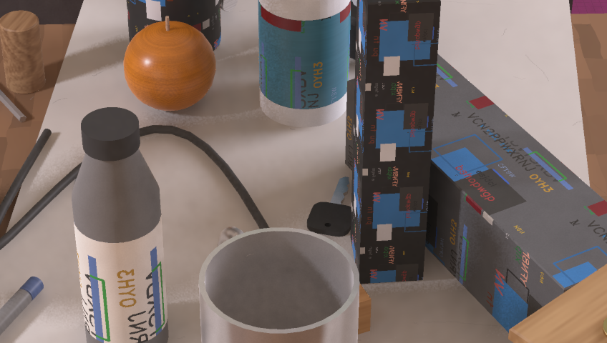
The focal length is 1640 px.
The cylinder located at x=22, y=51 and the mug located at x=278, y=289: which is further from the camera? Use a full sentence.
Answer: Between the cylinder located at x=22, y=51 and the mug located at x=278, y=289, the greater distance from the camera belongs to the cylinder.
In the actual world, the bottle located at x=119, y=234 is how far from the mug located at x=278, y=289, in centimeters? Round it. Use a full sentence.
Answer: Going straight from the bottle located at x=119, y=234 to the mug located at x=278, y=289 covers 10 cm.
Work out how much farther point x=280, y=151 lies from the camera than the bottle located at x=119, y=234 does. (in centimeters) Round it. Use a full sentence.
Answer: The range offset of point x=280, y=151 beyond the bottle located at x=119, y=234 is 22 cm.
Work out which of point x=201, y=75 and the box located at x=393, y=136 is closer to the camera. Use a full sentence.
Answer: Checking point x=201, y=75 against the box located at x=393, y=136, the one with less depth is the box located at x=393, y=136.
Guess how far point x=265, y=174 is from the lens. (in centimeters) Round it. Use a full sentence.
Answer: Along the camera's viewing axis, point x=265, y=174 is 106 cm out.
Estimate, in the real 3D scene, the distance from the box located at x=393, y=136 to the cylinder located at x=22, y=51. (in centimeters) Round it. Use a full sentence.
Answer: The box located at x=393, y=136 and the cylinder located at x=22, y=51 sit about 32 cm from each other.
